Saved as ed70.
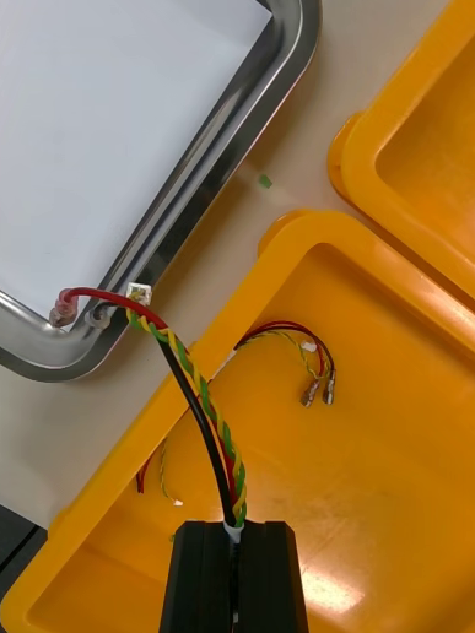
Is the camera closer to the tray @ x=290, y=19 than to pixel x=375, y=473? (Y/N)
Y
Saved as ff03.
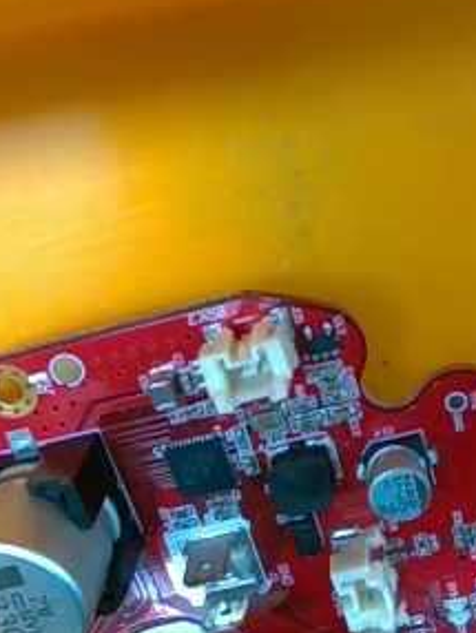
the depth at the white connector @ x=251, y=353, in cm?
9.0 cm
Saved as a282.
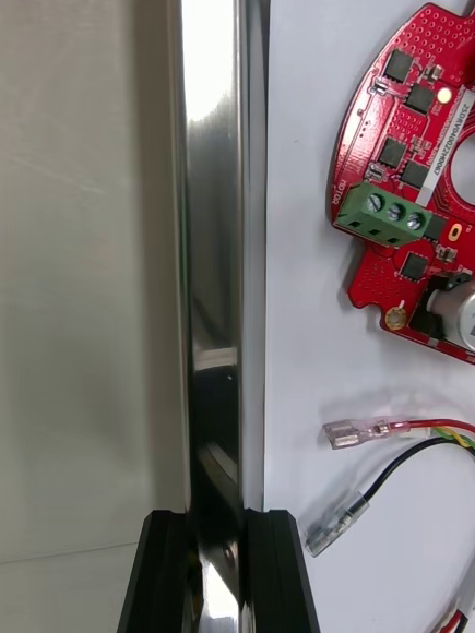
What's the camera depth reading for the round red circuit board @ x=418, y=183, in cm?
11.5 cm
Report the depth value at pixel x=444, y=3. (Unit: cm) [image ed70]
24.6 cm
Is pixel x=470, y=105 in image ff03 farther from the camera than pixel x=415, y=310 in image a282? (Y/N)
N
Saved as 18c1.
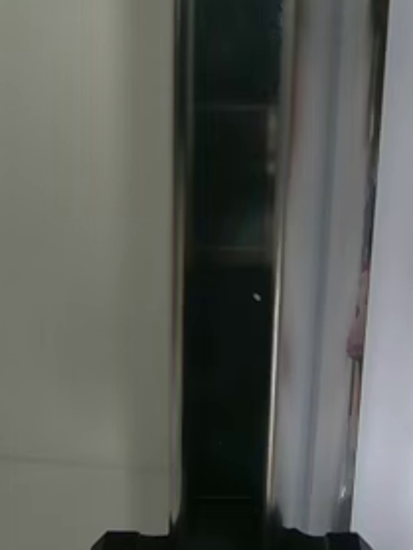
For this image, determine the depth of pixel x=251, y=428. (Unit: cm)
8.2 cm
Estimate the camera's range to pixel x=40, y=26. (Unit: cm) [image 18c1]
10.0 cm
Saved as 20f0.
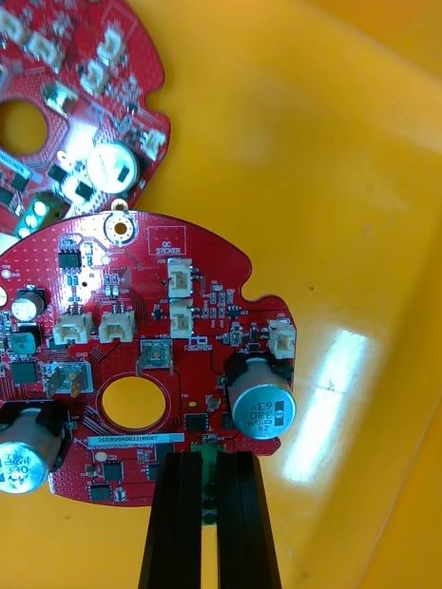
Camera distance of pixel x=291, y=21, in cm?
14.4 cm
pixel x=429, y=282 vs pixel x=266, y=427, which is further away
pixel x=429, y=282
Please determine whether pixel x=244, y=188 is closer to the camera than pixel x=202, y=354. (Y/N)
N
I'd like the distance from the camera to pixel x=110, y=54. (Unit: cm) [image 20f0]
11.8 cm
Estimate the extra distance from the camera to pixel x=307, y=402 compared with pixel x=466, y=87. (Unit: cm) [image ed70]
5.1 cm
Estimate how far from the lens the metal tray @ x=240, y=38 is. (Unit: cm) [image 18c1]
6.7 cm
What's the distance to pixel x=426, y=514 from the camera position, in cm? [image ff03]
9.7 cm
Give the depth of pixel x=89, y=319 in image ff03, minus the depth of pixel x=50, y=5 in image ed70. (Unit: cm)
-14.0 cm
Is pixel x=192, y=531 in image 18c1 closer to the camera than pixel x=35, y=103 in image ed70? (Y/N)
Y
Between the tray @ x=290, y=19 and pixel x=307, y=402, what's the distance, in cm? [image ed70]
21.4 cm
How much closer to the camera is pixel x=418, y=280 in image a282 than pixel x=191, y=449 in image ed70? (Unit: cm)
20.1 cm
